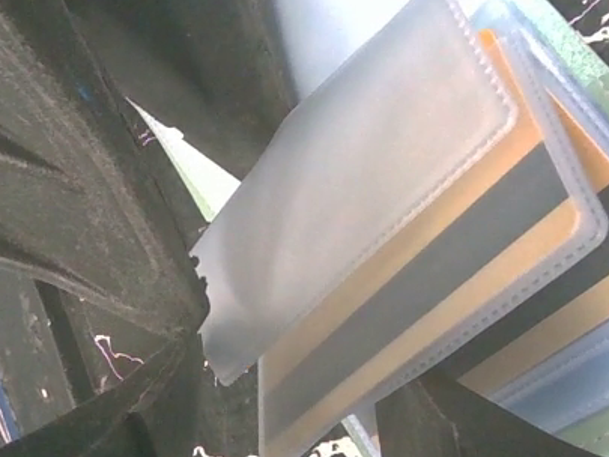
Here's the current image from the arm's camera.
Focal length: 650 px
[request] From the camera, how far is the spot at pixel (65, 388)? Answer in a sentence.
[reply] The distance between the lens and the spot at pixel (65, 388) is 275 mm.
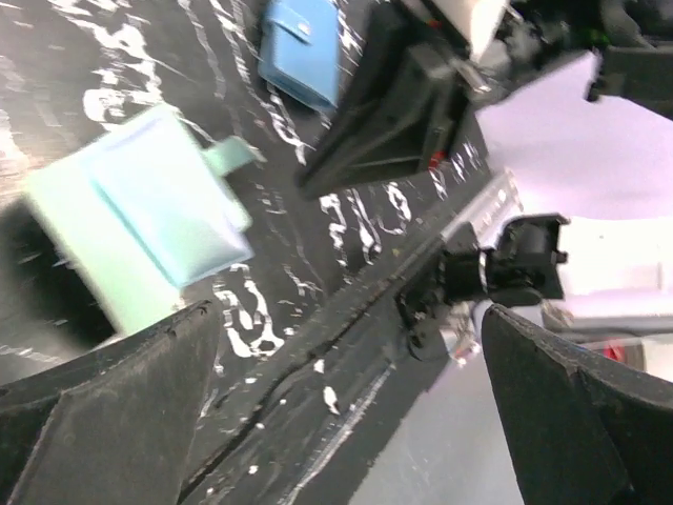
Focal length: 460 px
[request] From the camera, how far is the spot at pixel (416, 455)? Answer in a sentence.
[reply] The distance between the lens and the spot at pixel (416, 455) is 469 mm.
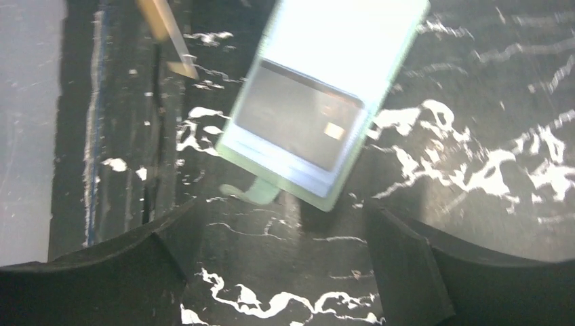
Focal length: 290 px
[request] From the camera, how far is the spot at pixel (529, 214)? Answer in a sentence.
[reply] The distance between the lens and the spot at pixel (529, 214) is 178 mm.
